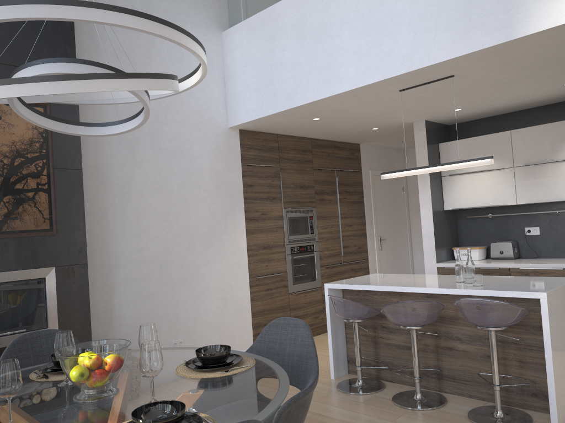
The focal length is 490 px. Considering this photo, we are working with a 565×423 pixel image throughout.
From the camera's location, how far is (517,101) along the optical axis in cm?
498

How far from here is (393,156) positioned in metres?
7.59

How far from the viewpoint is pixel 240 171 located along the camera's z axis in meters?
5.38

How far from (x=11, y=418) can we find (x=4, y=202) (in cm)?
218

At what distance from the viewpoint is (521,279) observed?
149 inches

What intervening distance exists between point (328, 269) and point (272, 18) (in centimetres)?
312

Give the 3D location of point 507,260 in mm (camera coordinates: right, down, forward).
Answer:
(2470, 537, 5376)

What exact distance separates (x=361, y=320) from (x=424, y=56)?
2.13 m

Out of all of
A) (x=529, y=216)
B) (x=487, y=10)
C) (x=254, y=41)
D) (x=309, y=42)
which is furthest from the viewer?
(x=529, y=216)

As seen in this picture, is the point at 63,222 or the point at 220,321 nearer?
the point at 63,222

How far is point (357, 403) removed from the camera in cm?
371

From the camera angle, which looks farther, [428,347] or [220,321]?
[220,321]

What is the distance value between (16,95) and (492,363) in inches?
124

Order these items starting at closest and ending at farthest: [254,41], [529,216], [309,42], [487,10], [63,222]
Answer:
[487,10] → [63,222] → [309,42] → [254,41] → [529,216]

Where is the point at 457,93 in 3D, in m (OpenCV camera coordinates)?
(1.62, -1.09, 4.52)

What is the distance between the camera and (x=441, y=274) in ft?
18.1

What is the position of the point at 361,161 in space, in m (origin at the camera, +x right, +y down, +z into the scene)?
(1.12, -0.72, 6.98)

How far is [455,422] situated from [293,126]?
3.39 m

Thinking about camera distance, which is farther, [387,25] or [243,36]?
[243,36]

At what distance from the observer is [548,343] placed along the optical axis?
3.09m

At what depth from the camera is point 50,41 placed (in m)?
3.71

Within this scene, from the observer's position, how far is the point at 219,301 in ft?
16.6

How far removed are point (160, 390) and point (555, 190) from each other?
451 cm
